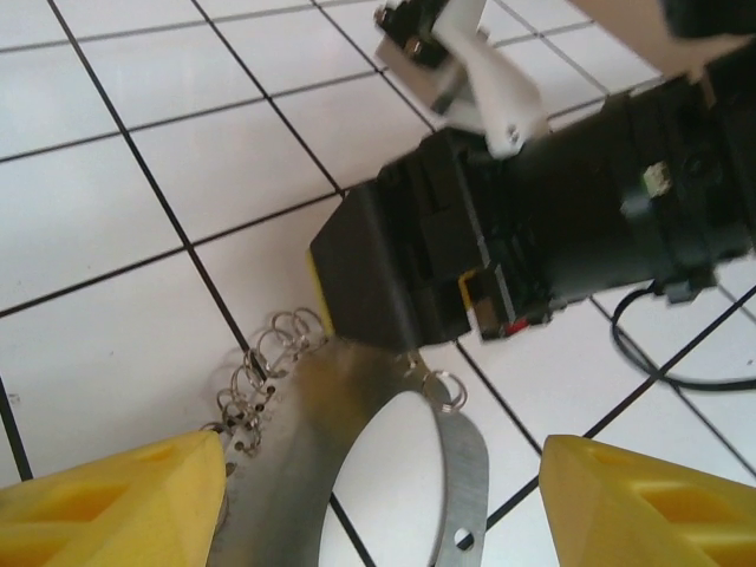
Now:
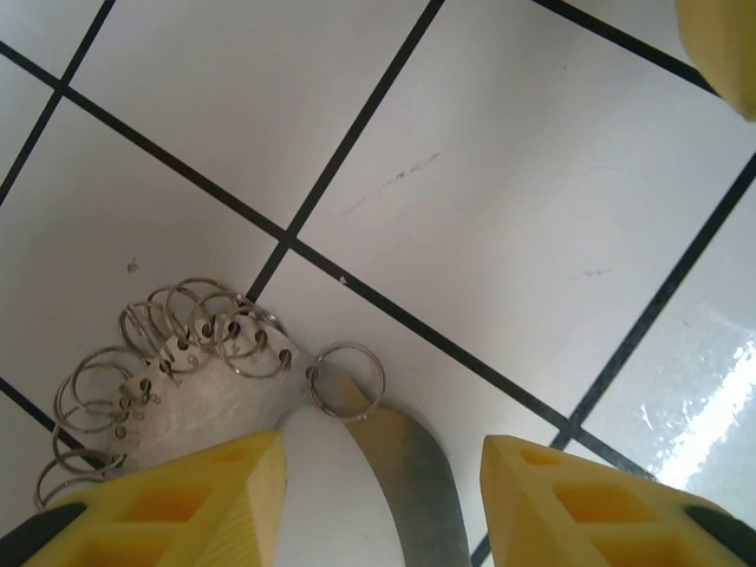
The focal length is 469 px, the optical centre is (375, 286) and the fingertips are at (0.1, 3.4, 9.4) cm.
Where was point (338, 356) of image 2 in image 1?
[442, 376]
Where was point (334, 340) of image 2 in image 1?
[442, 368]
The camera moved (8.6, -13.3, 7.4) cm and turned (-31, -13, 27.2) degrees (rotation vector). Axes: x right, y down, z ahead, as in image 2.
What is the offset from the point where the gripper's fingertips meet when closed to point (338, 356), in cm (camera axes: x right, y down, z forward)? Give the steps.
In image 1: (442, 376)
Lens distortion: small
With the camera's turn undone = (442, 376) rotated by (31, 13, -27.2) degrees = (537, 44)
Shift in y = 44 - 356 = -312 px
Pixels from centre = 44 - 286 = -242 px
Depth = (focal length * move down - pixels from centre * move ahead) / shift = (469 * (-13.3) - (-242) * 7.4) / (-312) = (-6237.7 - (-1790.8)) / (-312) = -4446.9 / (-312) = 14.3 cm
Right of the camera = (x - centre x) * depth / focal length = (338 - 375) * 14.3 / 469 = -1.1 cm
Down from the camera = (y - centre y) * depth / focal length = (356 - 286) * 14.3 / 469 = 2.1 cm
Offset = (right, down, depth) - fingertips = (-1.1, 2.1, 14.3) - (0.1, 3.4, 9.4) = (-1.2, -1.3, 4.9) cm
If I closed now, would that point be between the fingertips? no
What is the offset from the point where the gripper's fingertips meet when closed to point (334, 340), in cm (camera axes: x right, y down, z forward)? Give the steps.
In image 1: (442, 368)
Lens distortion: small
With the camera's turn undone = (442, 368) rotated by (31, 13, -27.2) degrees = (534, 35)
Shift in y = 35 - 340 = -305 px
Pixels from centre = 35 - 286 = -251 px
Depth = (focal length * move down - pixels from centre * move ahead) / shift = (469 * (-13.3) - (-251) * 7.4) / (-305) = (-6237.7 - (-1857.4)) / (-305) = -4380.3 / (-305) = 14.4 cm
Right of the camera = (x - centre x) * depth / focal length = (334 - 375) * 14.4 / 469 = -1.3 cm
Down from the camera = (y - centre y) * depth / focal length = (340 - 286) * 14.4 / 469 = 1.7 cm
Offset = (right, down, depth) - fingertips = (-1.3, 1.7, 14.4) - (0.1, 3.4, 9.4) = (-1.4, -1.7, 5.0) cm
If I closed now, would that point be between the fingertips? no
